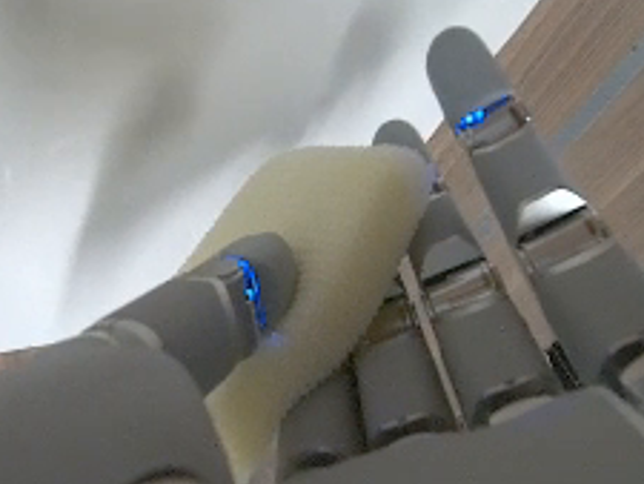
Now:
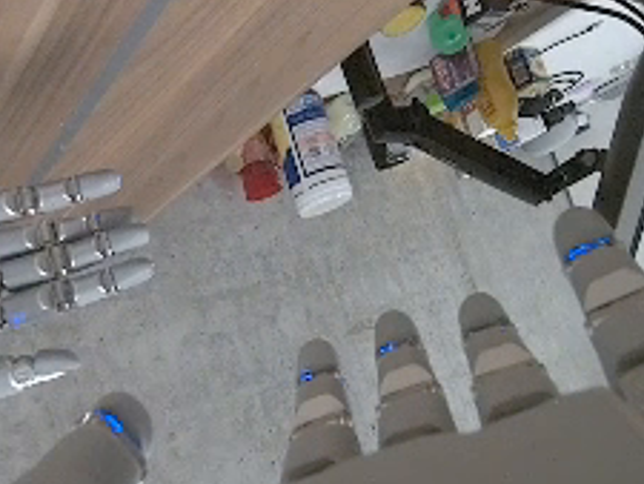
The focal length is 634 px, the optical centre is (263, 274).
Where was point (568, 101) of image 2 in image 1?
out of view
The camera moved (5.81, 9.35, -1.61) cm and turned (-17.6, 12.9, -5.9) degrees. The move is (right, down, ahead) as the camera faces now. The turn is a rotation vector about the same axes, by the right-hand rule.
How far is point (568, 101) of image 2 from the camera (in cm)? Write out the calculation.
Match in image 1: out of view, so can't triangulate
Depth by eye ≈ 189.7 cm
